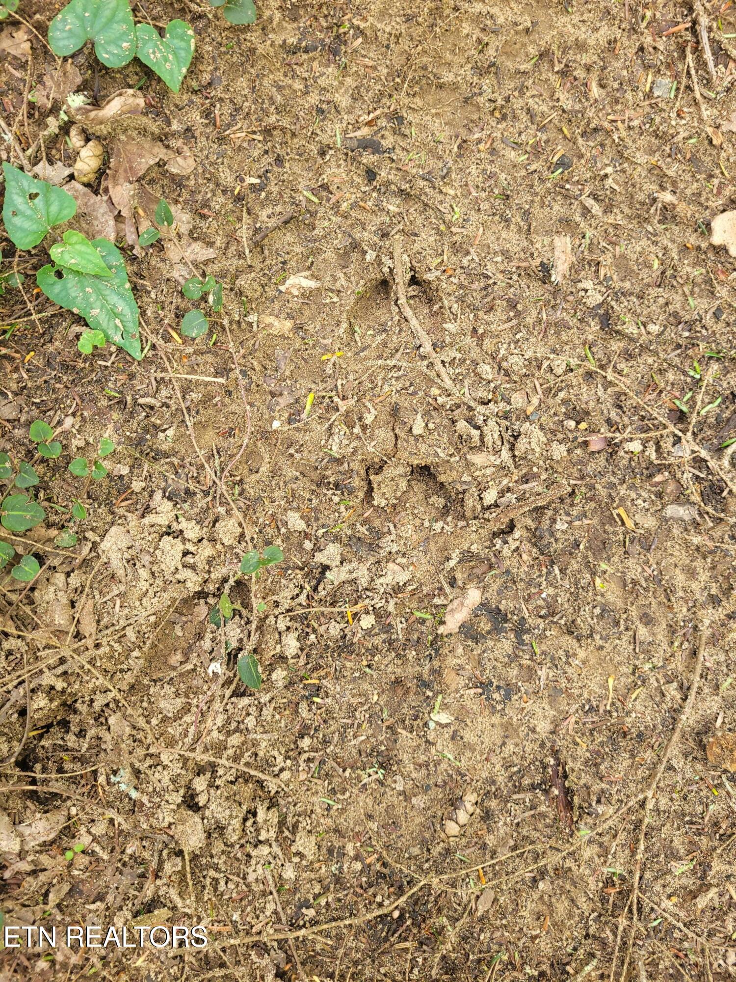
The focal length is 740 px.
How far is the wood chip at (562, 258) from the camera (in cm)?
59.6
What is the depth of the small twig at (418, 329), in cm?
49.9
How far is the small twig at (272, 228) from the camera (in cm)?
60.1
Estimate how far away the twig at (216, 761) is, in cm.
51.3
